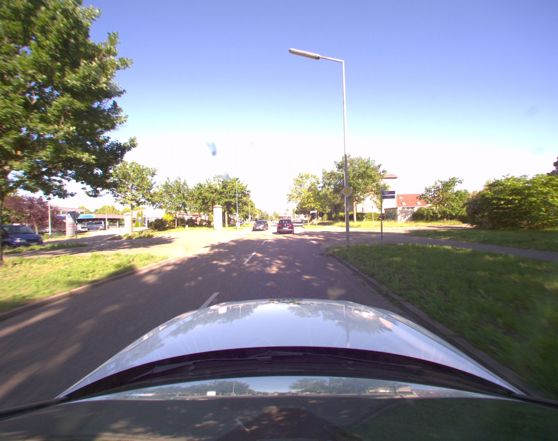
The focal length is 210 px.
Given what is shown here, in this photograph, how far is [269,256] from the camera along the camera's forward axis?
9.06 m

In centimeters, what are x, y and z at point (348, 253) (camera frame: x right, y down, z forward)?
(234, 121, 744)

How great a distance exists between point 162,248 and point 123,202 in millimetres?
17828

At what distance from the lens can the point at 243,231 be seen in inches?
1227

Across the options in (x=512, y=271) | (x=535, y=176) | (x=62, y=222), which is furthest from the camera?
(x=62, y=222)

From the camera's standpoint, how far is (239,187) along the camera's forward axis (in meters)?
39.4

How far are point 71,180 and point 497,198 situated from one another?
2521cm

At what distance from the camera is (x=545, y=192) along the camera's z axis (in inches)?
507

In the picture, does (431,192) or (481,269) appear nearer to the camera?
(481,269)

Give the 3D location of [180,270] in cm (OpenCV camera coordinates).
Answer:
(-348, 170, 706)

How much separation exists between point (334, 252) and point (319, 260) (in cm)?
142

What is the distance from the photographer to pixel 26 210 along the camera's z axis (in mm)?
27298

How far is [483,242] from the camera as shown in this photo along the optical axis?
10.2 meters

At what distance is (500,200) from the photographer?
14.0 metres

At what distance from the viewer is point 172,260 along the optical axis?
9.25 m

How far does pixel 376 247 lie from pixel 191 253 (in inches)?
357

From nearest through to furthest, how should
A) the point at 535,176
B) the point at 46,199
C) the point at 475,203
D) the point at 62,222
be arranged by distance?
the point at 46,199 < the point at 535,176 < the point at 475,203 < the point at 62,222

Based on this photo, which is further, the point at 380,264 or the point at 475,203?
the point at 475,203

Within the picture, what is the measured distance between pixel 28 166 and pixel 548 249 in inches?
710

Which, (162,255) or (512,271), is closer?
(512,271)

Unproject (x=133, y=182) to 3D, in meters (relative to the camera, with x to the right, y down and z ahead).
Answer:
(-17.88, -4.38, 24.96)

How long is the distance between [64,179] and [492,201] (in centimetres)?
2472

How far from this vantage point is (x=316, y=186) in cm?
3958
